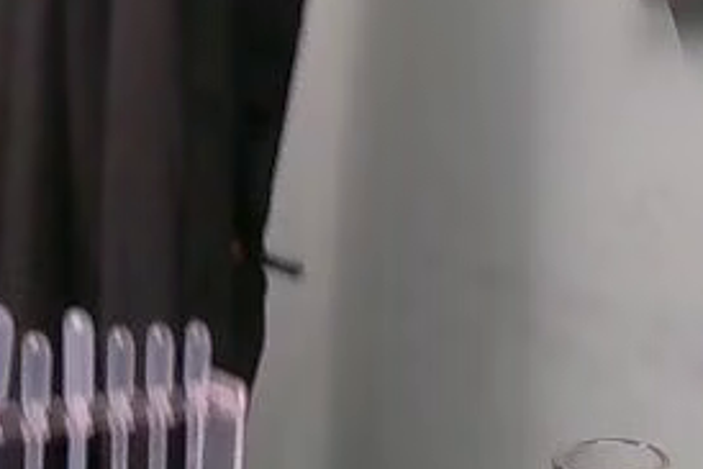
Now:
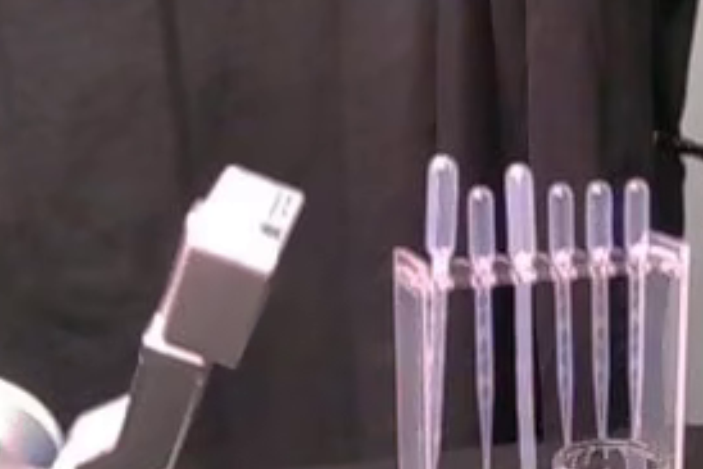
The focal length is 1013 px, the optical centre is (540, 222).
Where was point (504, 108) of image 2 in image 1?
[77, 225]
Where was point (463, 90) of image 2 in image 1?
[31, 204]
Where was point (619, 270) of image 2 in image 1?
[178, 410]
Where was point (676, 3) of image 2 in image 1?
[262, 127]
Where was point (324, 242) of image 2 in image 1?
out of view
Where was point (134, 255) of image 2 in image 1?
out of view
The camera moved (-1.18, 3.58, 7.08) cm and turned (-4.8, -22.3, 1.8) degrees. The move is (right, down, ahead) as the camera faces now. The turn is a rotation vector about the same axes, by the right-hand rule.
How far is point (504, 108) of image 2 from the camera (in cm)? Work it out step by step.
Match in image 1: (77, 225)
Lens distortion: small
Corrected for the turn = (77, 225) rotated by (4.8, 22.3, -1.8) degrees = (499, 150)
Disparity in y = 150 - 108 = 42 px
Pixels from centre = 150 - 222 = -72 px
Depth = (focal length * move down - pixels from centre * move ahead) / disparity = (1013 * 3.58 - (-72) * 7.08) / 42 = (3626.54 - (-509.76)) / 42 = 4136.3 / 42 = 98.5 cm
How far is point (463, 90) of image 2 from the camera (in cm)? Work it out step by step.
Match in image 1: (31, 204)
Lens distortion: small
Corrected for the turn = (31, 204) rotated by (4.8, 22.3, -1.8) degrees = (460, 133)
Disparity in y = 133 - 90 = 43 px
Pixels from centre = 133 - 222 = -89 px
Depth = (focal length * move down - pixels from centre * move ahead) / disparity = (1013 * 3.58 - (-89) * 7.08) / 43 = (3626.54 - (-630.12)) / 43 = 4256.66 / 43 = 99.0 cm
